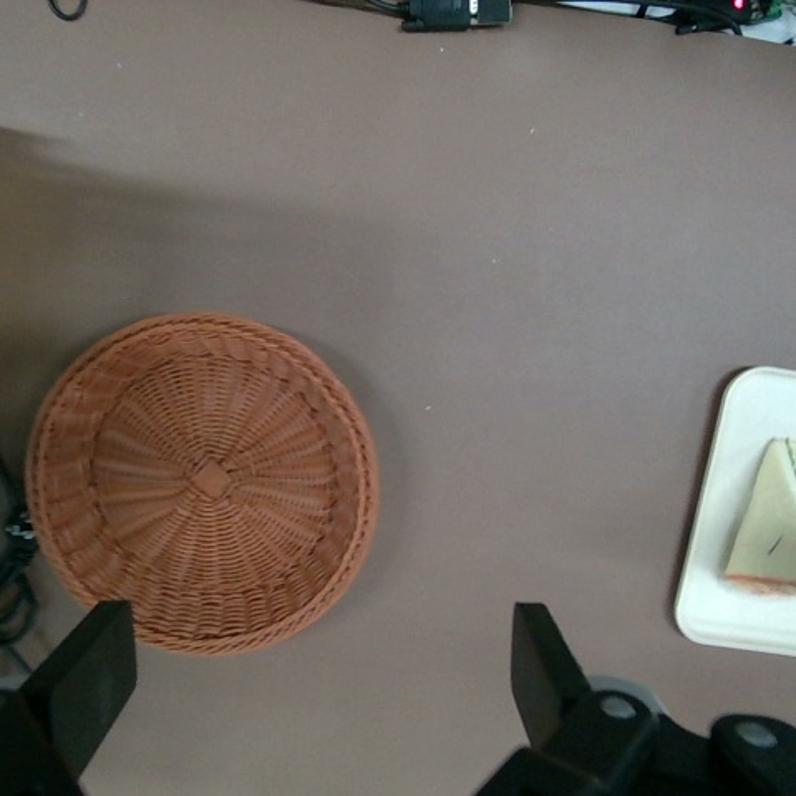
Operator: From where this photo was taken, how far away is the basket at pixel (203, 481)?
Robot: 57.4 cm
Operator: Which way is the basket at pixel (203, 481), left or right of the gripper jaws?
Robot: left
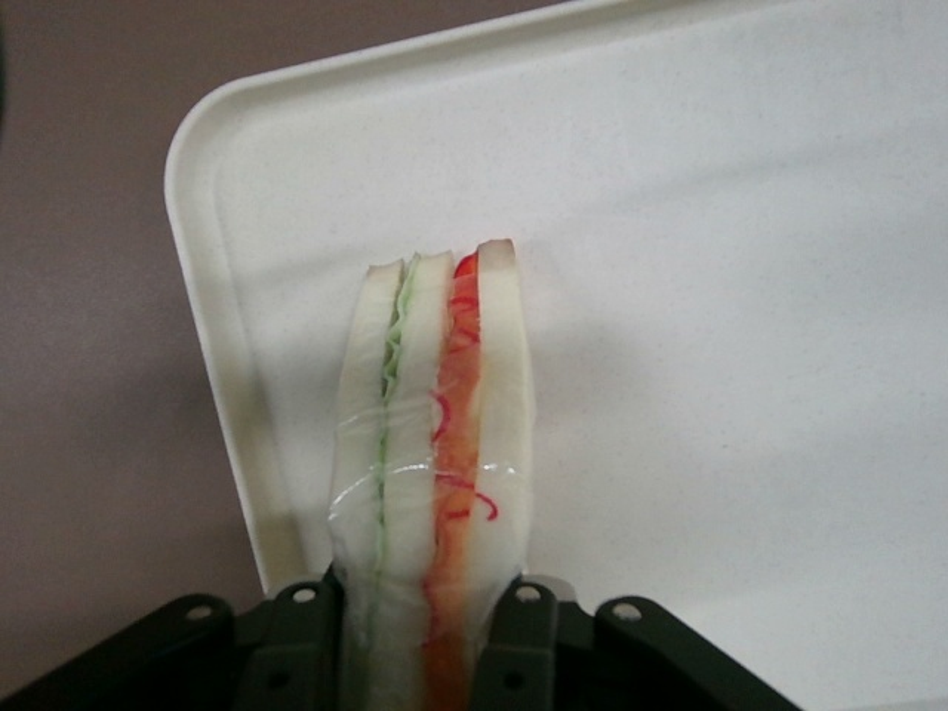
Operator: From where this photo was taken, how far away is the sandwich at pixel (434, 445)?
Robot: 12.7 cm
